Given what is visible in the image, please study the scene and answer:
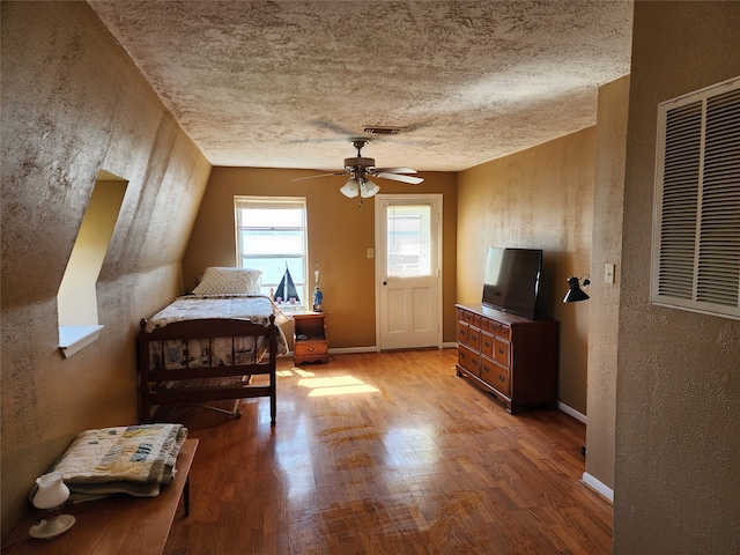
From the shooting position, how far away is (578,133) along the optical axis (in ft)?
11.6

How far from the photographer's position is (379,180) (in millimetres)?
5660

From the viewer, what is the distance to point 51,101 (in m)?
1.46

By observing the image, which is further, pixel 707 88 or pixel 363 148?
pixel 363 148

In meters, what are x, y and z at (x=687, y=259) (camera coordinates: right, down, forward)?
(0.90, -0.05, 1.26)

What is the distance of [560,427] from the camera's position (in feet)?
11.6

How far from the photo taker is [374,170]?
3.69 meters

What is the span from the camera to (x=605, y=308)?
2611 millimetres

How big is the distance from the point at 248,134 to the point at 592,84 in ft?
7.94

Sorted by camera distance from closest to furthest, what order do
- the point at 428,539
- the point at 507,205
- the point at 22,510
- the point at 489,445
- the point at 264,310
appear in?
the point at 22,510, the point at 428,539, the point at 489,445, the point at 264,310, the point at 507,205

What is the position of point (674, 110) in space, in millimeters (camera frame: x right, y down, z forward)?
(881, -483, 1286)

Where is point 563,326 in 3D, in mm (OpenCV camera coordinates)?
(1656, 420, 3805)

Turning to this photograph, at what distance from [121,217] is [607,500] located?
3.25m

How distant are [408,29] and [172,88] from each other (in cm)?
135

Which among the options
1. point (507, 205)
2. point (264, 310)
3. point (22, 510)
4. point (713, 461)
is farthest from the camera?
point (507, 205)

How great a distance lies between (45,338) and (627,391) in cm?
228

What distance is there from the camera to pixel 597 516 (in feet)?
7.84

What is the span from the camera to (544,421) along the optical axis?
12.0 ft

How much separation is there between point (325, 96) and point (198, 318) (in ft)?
6.40

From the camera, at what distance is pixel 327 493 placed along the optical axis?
2613mm

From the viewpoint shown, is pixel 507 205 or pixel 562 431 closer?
pixel 562 431

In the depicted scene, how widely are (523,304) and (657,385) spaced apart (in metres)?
2.70

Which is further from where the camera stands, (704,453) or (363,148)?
(363,148)
